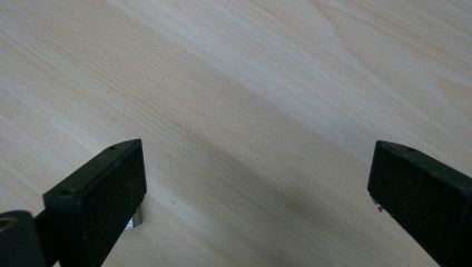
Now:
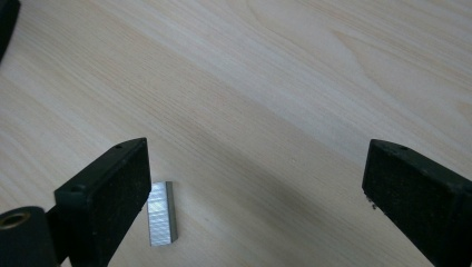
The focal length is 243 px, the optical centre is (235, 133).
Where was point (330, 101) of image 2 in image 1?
[307, 76]
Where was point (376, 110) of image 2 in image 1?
[355, 86]
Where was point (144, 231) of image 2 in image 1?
hidden
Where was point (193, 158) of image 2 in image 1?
[159, 137]
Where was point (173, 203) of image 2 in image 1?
hidden
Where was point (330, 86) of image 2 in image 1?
[307, 59]
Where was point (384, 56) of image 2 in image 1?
[365, 28]
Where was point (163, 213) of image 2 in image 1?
hidden
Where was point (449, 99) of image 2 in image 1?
[429, 75]
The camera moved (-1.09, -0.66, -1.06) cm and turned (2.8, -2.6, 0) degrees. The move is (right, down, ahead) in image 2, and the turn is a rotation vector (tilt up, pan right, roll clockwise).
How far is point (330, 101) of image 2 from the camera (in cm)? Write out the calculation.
In image 1: (307, 76)
Lens distortion: small
Corrected for the turn = (307, 76) rotated by (-2.8, 2.6, 0) degrees = (318, 88)
Parallax in y = 88 - 101 = -13 px
Pixels from centre = 88 - 133 = -45 px
Depth = (focal length * move down - pixels from centre * move ahead) / parallax = (243 * (-0.66) - (-45) * (-1.06)) / (-13) = (-160.38 - 47.7) / (-13) = -208.08 / (-13) = 16.0 cm
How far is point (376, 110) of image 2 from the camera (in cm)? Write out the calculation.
In image 1: (355, 86)
Lens distortion: small
Corrected for the turn = (355, 86) rotated by (-2.8, 2.6, 0) degrees = (368, 97)
Parallax in y = 97 - 110 = -13 px
Pixels from centre = 97 - 133 = -36 px
Depth = (focal length * move down - pixels from centre * move ahead) / parallax = (243 * (-0.66) - (-36) * (-1.06)) / (-13) = (-160.38 - 38.16) / (-13) = -198.54 / (-13) = 15.3 cm
